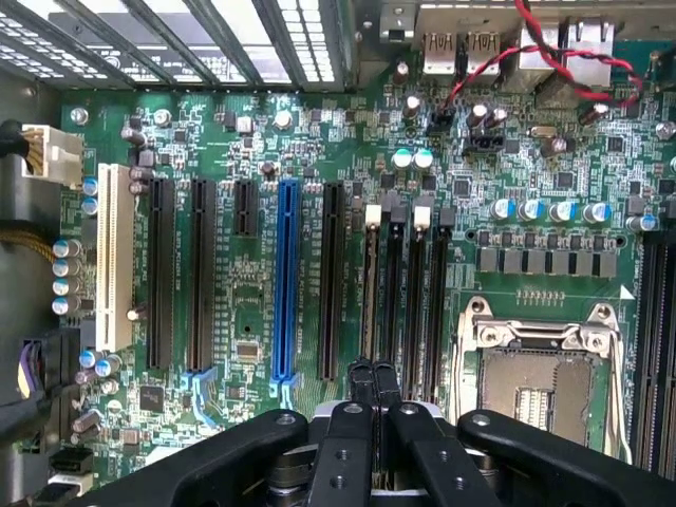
Q1. What's the depth to pixel column 71, row 431? Measure in m. A rough figure will do. Number only.
A1. 0.20

Q2. Estimate the camera's range to pixel column 375, row 143. Measure in m. A rough figure will do. Number only.
A2. 0.19

Q3. I want to know how far pixel column 481, row 110 is from the camera. Measure in m. A rough figure will do. Number only.
A3. 0.18

